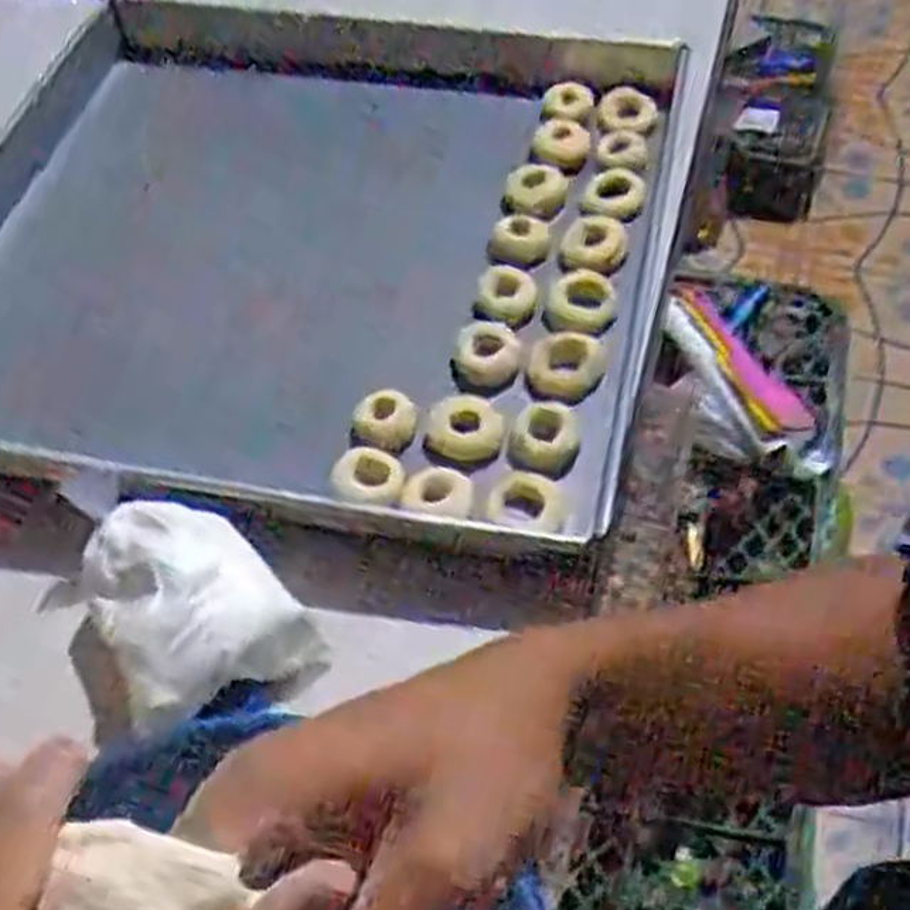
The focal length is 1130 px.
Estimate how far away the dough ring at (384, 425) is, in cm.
68.9
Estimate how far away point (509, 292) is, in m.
0.75
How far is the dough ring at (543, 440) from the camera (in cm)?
68.3
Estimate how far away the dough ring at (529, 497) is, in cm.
66.3
